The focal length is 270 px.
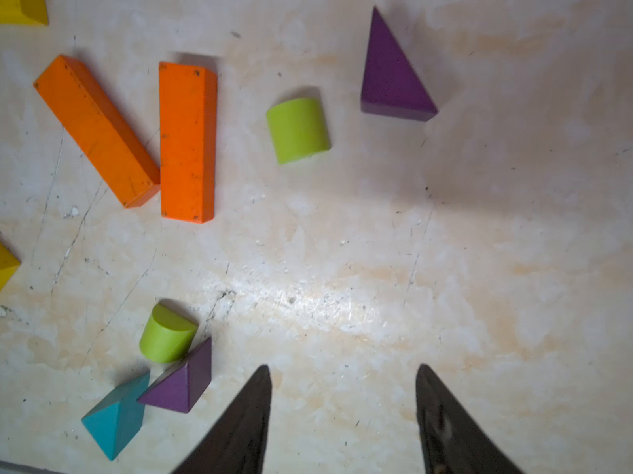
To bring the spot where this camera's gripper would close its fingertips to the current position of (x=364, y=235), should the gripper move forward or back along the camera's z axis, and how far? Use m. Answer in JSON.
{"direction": "forward", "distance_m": 0.090}

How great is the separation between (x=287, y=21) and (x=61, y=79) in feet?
0.486

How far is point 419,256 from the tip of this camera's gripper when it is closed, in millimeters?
115

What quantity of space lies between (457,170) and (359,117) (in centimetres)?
7.2

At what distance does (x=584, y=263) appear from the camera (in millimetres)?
167

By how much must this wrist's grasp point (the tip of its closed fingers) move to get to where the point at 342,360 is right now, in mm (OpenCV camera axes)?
(12, 40, 111)

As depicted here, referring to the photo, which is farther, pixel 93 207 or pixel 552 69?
pixel 93 207

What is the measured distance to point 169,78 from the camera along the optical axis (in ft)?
0.562

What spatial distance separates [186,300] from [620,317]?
0.316m

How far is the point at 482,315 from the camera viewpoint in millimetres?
184

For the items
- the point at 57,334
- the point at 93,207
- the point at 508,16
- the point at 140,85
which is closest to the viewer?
the point at 508,16

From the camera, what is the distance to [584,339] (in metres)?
0.177

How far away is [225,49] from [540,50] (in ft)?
0.640

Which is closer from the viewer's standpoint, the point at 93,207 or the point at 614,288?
the point at 614,288

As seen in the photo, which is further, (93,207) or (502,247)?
(93,207)

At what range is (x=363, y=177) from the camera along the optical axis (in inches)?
7.02

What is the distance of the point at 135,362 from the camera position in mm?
234

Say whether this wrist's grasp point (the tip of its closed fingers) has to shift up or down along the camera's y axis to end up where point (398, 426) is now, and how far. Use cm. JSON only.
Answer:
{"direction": "down", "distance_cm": 9.2}

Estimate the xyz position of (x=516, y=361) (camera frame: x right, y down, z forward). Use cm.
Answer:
(14.9, 8.6, 18.7)

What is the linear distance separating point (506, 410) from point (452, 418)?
18.2 centimetres

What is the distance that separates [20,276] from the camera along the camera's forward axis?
0.761 ft

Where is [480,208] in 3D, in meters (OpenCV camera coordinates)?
(0.110, -0.018, 0.171)

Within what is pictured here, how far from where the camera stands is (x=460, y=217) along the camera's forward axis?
0.174m

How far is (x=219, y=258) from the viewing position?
0.205m

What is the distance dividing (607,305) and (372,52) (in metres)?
0.222

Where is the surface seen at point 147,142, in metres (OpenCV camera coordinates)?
(-0.117, -0.062, 0.196)

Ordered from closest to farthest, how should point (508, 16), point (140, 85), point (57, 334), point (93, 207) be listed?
point (508, 16)
point (140, 85)
point (93, 207)
point (57, 334)
